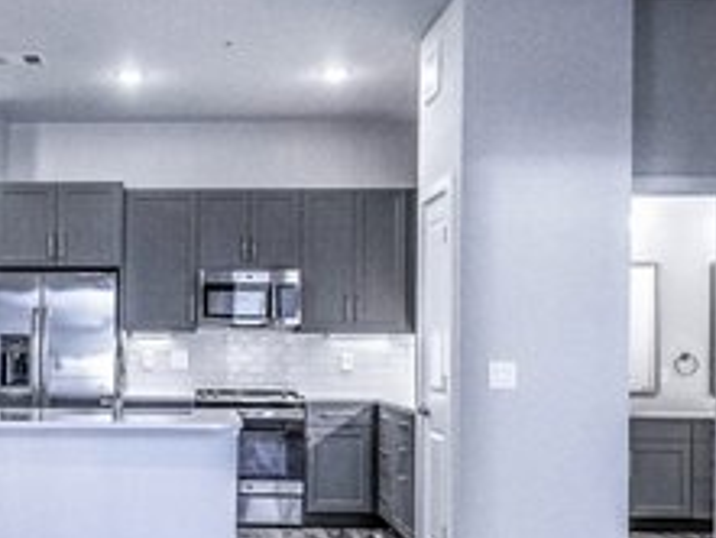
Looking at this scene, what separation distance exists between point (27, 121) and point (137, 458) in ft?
11.9

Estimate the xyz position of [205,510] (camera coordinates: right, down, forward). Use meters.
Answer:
(-0.69, 1.10, 4.27)

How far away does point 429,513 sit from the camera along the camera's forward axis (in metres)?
5.10

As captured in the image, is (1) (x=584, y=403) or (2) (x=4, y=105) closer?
(1) (x=584, y=403)

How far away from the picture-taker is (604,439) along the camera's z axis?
469cm

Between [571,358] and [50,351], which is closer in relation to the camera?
[571,358]

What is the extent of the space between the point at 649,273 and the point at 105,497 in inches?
180

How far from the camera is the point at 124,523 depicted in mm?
4203

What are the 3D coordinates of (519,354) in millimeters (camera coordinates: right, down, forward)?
(704, 405, 4662)

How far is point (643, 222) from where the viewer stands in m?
7.41

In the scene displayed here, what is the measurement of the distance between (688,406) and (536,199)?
318 centimetres

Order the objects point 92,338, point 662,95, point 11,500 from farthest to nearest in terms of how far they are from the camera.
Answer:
point 92,338 > point 662,95 > point 11,500

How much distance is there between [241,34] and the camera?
17.0 ft

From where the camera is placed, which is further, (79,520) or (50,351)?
(50,351)

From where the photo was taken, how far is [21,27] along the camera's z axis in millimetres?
4881

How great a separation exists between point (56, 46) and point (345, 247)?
8.44 feet

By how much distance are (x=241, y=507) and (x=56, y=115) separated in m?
3.10

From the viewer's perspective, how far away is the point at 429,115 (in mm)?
5412

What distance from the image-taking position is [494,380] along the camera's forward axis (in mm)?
4641

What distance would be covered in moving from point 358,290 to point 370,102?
1.29 meters

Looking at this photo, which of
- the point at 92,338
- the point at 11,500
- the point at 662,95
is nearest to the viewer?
the point at 11,500

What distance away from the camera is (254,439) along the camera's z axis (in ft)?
21.0

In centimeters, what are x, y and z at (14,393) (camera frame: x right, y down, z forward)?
(-227, 82, 600)
